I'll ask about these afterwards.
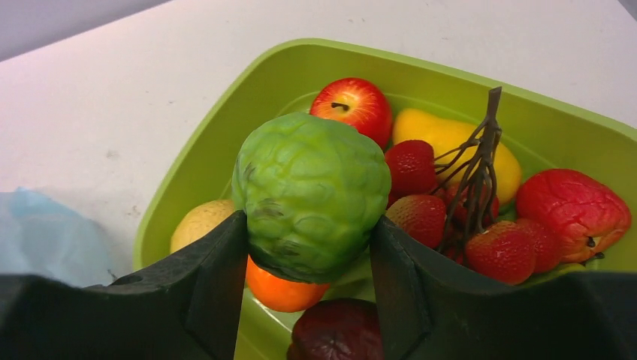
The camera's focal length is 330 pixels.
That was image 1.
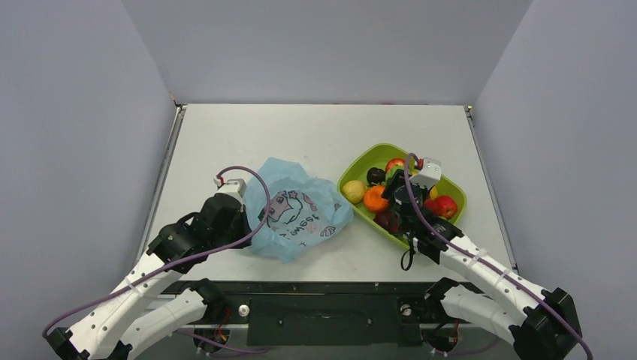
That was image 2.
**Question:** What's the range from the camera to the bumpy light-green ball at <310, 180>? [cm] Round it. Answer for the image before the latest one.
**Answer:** 12 cm.

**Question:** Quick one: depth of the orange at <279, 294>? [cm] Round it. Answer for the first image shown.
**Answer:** 24 cm.

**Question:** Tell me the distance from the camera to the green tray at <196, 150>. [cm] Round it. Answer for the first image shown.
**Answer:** 30 cm.

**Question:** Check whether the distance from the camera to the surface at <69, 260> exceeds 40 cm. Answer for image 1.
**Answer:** No.

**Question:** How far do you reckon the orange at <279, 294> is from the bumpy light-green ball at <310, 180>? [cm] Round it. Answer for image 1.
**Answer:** 15 cm.

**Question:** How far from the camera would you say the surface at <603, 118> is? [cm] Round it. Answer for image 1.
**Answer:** 23 cm.

